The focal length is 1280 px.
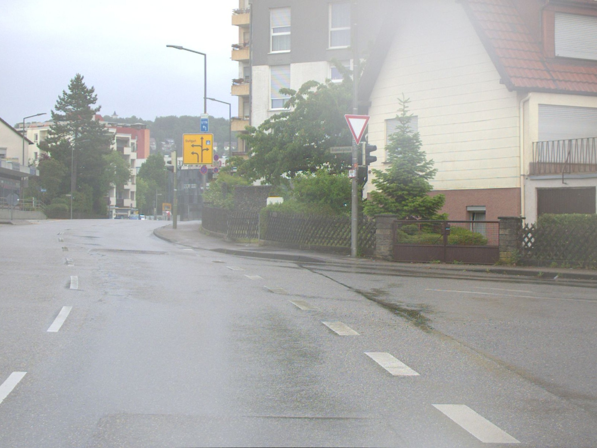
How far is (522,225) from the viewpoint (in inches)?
1136

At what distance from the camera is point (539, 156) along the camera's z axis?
32.7 metres

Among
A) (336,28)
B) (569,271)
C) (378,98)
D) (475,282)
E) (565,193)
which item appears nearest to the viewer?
(475,282)

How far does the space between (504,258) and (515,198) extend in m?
4.27

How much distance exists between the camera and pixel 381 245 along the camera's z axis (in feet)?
104

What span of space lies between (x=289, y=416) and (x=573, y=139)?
25.4 meters

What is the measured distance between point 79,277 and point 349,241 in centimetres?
1207

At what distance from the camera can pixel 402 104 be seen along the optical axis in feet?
124

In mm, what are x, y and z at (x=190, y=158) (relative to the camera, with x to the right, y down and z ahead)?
(-5268, -3175, 62336)

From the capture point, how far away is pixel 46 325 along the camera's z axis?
1423 centimetres

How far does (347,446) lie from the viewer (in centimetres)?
796

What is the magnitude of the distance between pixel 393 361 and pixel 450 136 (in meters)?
24.3

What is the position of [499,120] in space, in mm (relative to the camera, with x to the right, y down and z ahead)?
(5302, -2722, 33790)

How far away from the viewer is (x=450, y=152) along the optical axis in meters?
35.7

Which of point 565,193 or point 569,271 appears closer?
point 569,271

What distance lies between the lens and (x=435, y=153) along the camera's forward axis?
119 feet

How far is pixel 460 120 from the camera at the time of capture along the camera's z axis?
116 ft

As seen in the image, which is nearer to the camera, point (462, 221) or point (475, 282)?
point (475, 282)

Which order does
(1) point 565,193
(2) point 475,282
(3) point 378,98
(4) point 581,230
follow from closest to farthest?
(2) point 475,282 < (4) point 581,230 < (1) point 565,193 < (3) point 378,98

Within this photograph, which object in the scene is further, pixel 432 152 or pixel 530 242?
pixel 432 152

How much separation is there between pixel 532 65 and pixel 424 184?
173 inches

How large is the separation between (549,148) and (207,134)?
1245 inches

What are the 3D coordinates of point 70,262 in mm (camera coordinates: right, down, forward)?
(-4663, 779, 26123)
